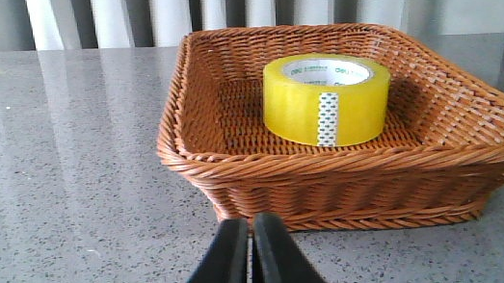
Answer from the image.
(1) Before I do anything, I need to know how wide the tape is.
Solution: 106 millimeters.
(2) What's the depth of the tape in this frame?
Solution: 373 millimeters.
